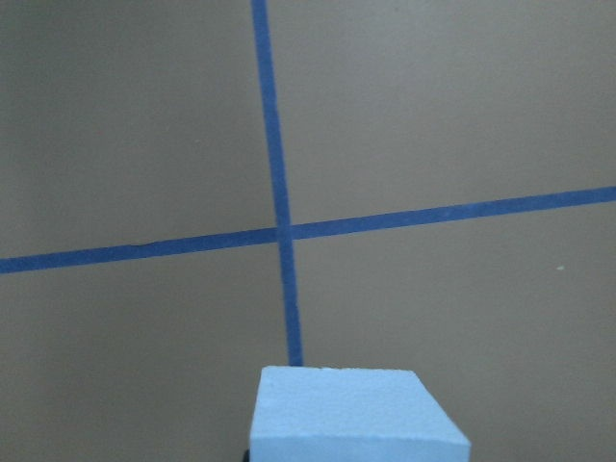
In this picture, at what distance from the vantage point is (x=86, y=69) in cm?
29.6

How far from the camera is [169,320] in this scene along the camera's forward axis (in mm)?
296

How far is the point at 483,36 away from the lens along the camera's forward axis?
0.969ft

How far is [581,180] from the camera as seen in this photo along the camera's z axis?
0.969 feet

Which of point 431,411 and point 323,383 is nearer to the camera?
point 431,411

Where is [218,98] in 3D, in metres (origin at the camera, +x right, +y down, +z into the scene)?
(-0.059, -0.087, 0.296)

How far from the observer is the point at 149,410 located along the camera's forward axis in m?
0.296

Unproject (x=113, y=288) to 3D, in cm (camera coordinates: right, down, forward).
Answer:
(-13.0, 3.9, 29.6)

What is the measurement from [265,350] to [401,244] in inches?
4.53

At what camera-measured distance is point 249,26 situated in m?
0.296

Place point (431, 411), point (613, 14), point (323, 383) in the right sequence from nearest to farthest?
point (431, 411), point (323, 383), point (613, 14)

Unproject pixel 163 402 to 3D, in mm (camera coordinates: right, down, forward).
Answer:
(-97, 116, 296)

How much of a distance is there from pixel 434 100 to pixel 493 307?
143 millimetres

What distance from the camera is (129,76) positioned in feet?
0.972

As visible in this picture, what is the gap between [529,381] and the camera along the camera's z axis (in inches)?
11.63

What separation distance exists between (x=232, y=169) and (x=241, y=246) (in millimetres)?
52

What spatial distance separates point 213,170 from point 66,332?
0.146 m

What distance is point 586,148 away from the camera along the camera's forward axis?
295 millimetres

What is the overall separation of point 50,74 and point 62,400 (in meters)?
0.219

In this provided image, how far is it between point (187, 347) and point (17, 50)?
0.754 ft

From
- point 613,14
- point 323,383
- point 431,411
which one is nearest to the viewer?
point 431,411

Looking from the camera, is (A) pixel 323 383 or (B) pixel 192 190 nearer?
(A) pixel 323 383

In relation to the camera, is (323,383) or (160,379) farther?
(160,379)
